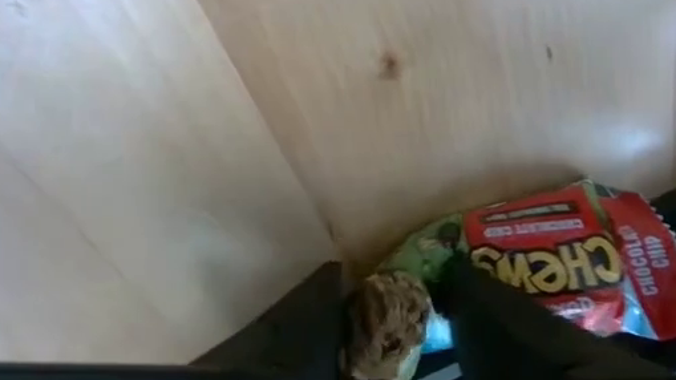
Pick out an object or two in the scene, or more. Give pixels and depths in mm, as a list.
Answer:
- red-wrapped granola bar [563, 261]: 94 mm

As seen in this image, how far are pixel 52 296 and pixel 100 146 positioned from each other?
39 millimetres

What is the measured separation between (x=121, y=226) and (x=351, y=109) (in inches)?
2.22

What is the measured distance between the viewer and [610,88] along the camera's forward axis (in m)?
0.108

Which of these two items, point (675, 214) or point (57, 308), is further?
point (675, 214)

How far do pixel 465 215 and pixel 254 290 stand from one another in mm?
56

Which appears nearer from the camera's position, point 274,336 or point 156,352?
point 274,336

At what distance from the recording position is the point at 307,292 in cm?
8.4

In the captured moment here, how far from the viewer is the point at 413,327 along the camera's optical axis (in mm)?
89

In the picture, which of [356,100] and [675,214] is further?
[675,214]

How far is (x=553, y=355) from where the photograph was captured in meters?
0.059

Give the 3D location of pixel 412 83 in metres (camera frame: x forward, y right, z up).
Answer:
(0.095, 0.016, 0.023)

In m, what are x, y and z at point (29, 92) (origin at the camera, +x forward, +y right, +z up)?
(0.079, -0.056, 0.018)

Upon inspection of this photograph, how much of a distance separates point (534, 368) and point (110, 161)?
85 mm

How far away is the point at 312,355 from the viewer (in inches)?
2.79

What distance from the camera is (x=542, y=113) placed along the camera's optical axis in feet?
0.348

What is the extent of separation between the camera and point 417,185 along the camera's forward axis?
10.6 cm

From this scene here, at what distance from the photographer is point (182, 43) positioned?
0.081m
